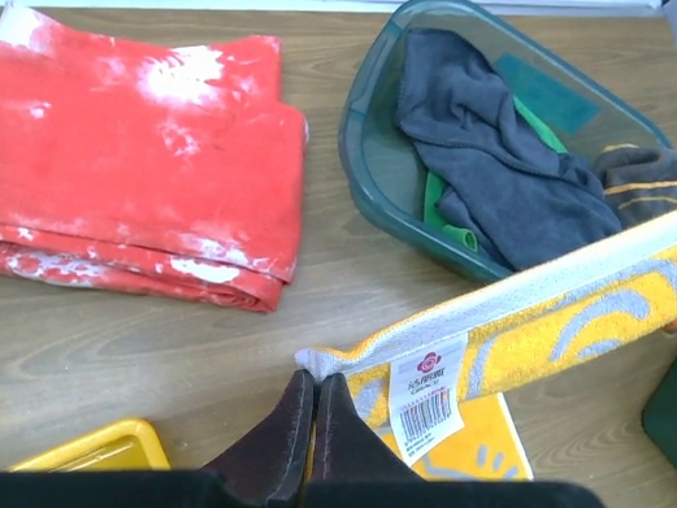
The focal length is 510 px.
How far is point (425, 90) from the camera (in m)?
0.519
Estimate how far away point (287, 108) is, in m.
0.451
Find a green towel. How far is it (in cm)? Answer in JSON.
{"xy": [435, 185], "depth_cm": 51.9}
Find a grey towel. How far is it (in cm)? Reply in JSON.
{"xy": [530, 202], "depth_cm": 49.4}
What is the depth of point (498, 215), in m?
0.490
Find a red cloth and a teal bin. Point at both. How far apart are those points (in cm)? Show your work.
Red cloth: pixel (121, 165), depth ≈ 41.6 cm
Teal bin: pixel (589, 117), depth ≈ 54.6 cm
Offset in the image plane ≈ 45.8 cm
Depth offset = 54.6 - 41.6 = 13.0 cm
Total distance = sqrt(offset in the image plane^2 + depth offset^2) = sqrt(45.8^2 + 13.0^2) = 47.6 cm
